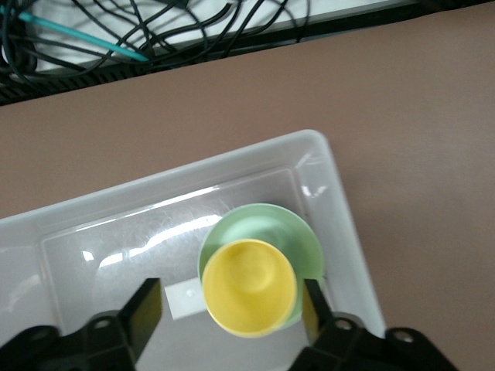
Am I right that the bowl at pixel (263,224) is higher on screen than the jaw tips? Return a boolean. True.
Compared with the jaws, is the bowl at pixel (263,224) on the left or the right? Right.
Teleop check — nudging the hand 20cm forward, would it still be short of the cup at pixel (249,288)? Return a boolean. False
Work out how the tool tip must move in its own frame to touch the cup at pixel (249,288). Right: 10mm / down: 48mm / forward: 127mm.
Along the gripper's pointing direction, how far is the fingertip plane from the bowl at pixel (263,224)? 168mm.
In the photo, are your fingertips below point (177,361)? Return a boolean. False.
